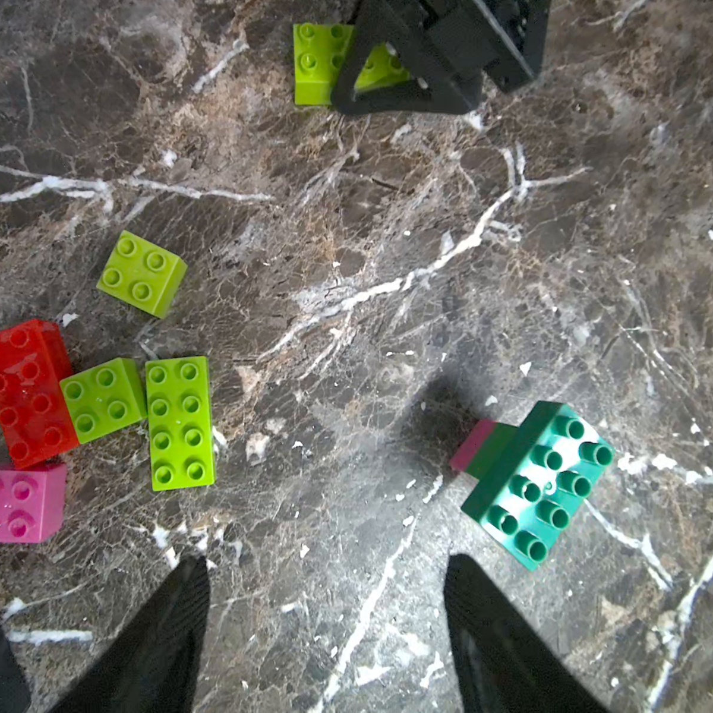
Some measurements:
If the green toy block at 141,275 started tipping sideways toward the pink brick at 18,513, which side of the green toy block at 141,275, right or left as the camera sees it, would need a brace? left
Reading the image line by line, starting at the top like a page of text, which of the pink brick at 18,513 or the green toy block at 141,275 comes later? the pink brick
Horizontally in the camera view, the space between the green toy block at 141,275 and the pink brick at 18,513 lies on which side of the green toy block at 141,275, right or left? left
